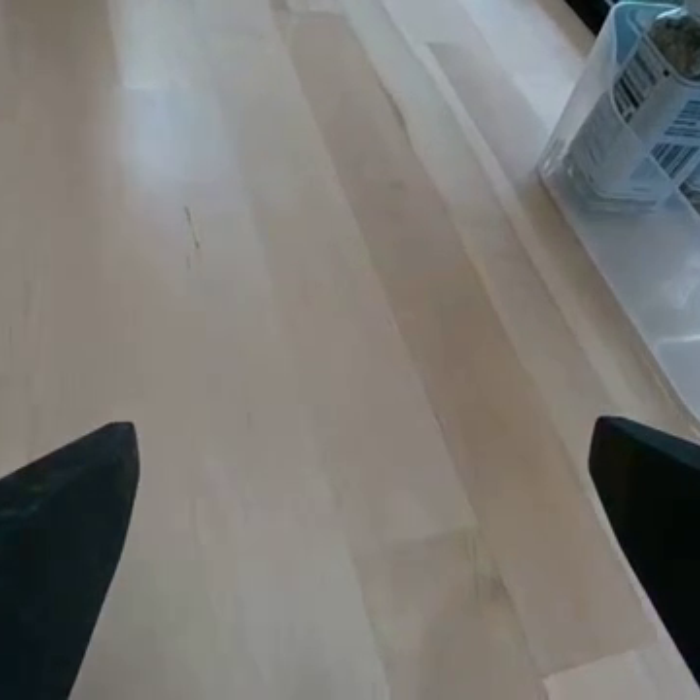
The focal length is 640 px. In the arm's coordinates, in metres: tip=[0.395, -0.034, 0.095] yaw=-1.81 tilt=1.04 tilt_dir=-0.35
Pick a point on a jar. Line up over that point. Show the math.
Jar: at (695, 74)
Going straight down, the gripper lands at: (270, 619)
Offset right in the picture ≈ 0.156 m
Offset up in the picture ≈ 0.197 m
Picture right, in the arm's axes = (cos(yaw), sin(yaw)) = (cos(-1.81), sin(-1.81)) = (-0.237, -0.972)
Picture up, in the arm's axes = (-sin(yaw), cos(yaw)) = (0.972, -0.237)
Move = offset right × picture right + offset up × picture up = 0.156 × (-0.237, -0.972) + 0.197 × (0.972, -0.237) = (0.155, -0.198) m
Goal = tip + move = (0.395, -0.034) + (0.155, -0.198) = (0.550, -0.232) m
Length of the move = √(0.155² + (-0.198)²) = 0.251 m
Lined up before moving (within 0.02 m)? 0.251 ≥ 0.02, so no
